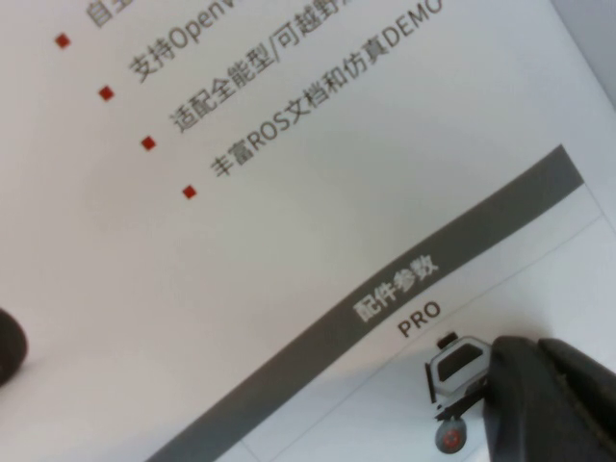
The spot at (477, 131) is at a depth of 12 centimetres.
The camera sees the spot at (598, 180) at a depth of 12 centimetres.
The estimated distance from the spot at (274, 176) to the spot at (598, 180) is 7 centimetres.
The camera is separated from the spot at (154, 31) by 11 centimetres.
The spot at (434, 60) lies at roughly 12 centimetres from the camera.
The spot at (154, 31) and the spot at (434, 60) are 5 centimetres apart.
